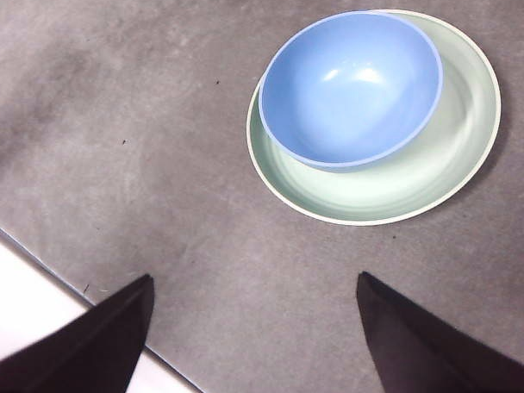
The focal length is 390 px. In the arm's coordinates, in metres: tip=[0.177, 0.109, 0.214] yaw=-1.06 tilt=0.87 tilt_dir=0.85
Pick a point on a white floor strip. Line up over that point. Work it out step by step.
White floor strip: at (24, 298)
Where the gripper would land: (350, 337)
Error right in the picture: about -0.319 m
Error up in the picture: about 0.041 m
Picture right, in the arm's axes = (cos(yaw), sin(yaw)) = (cos(-1.06), sin(-1.06)) = (0.489, -0.872)
Picture up, in the arm's axes = (-sin(yaw), cos(yaw)) = (0.872, 0.489)
Move = error right * picture right + error up * picture up = -0.319 * (0.489, -0.872) + 0.041 * (0.872, 0.489) = (-0.120, 0.298) m
New position = tip + move = (0.177, 0.109) + (-0.120, 0.298) = (0.057, 0.407) m
Length of the move = sqrt((-0.120)^2 + 0.298^2) = 0.321 m
Lined up already (within 0.02 m)? 0.321 >= 0.02, so no
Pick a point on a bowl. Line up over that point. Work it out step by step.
Bowl: at (352, 85)
Where the gripper would land: (350, 337)
Error right in the picture: about 0.023 m
Error up in the picture: about 0.217 m
Picture right, in the arm's axes = (cos(yaw), sin(yaw)) = (cos(-1.06), sin(-1.06)) = (0.489, -0.872)
Picture up, in the arm's axes = (-sin(yaw), cos(yaw)) = (0.872, 0.489)
Move = error right * picture right + error up * picture up = 0.023 * (0.489, -0.872) + 0.217 * (0.872, 0.489) = (0.200, 0.086) m
New position = tip + move = (0.177, 0.109) + (0.200, 0.086) = (0.377, 0.195) m
Length of the move = sqrt(0.200^2 + 0.086^2) = 0.218 m
Lined up already (within 0.02 m)? 0.218 >= 0.02, so no
